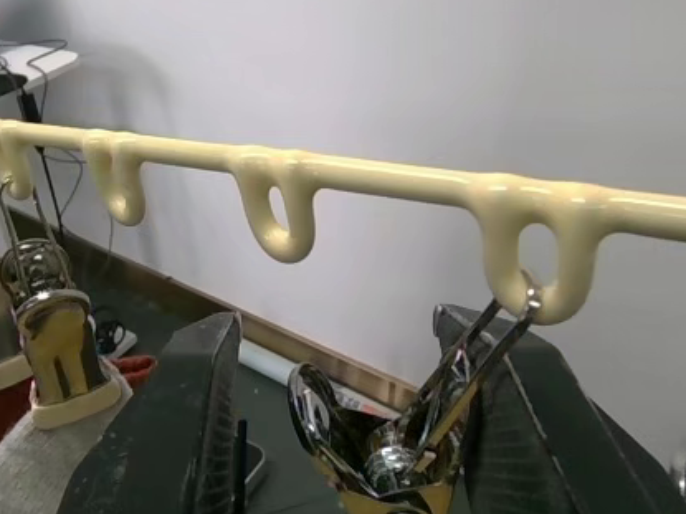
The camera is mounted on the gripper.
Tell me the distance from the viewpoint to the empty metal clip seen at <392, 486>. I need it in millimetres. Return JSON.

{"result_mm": 89}

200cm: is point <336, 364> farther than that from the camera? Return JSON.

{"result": false}

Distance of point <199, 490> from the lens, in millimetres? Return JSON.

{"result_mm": 62}

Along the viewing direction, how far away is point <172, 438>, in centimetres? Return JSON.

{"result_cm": 6.7}

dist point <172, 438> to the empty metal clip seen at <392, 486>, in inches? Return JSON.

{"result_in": 1.4}

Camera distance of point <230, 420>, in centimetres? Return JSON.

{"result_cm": 8.1}

